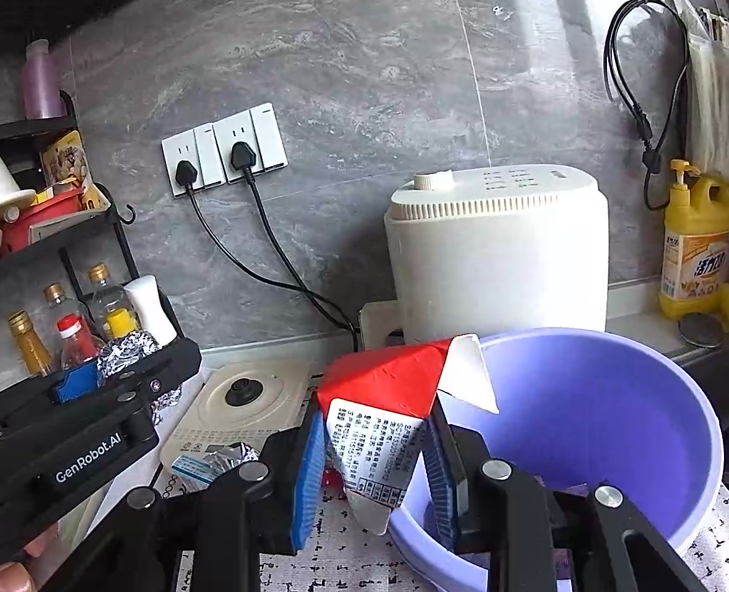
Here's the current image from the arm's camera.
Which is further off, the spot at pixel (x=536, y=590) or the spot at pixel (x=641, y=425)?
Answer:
the spot at pixel (x=641, y=425)
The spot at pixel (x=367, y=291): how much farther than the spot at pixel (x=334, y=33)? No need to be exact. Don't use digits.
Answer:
fourteen centimetres
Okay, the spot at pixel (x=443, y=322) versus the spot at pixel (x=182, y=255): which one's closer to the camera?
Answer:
the spot at pixel (x=443, y=322)
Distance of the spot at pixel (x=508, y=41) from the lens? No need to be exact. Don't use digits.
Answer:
thirty-nine centimetres
